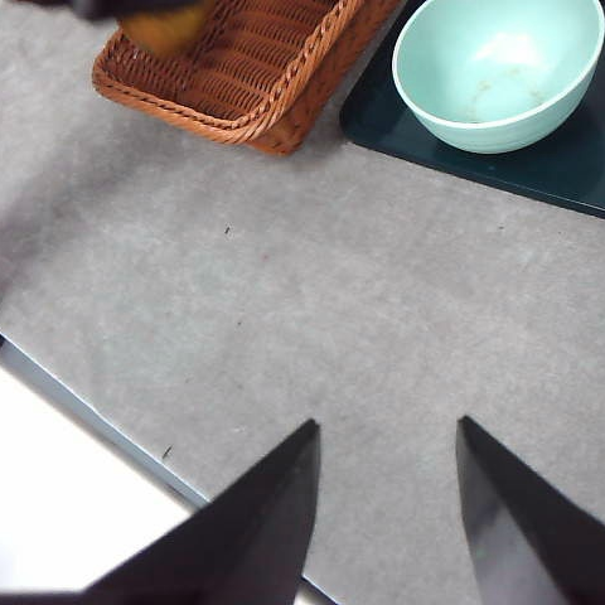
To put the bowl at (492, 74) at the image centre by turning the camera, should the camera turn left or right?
right
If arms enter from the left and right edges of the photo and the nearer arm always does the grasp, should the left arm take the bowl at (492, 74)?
no
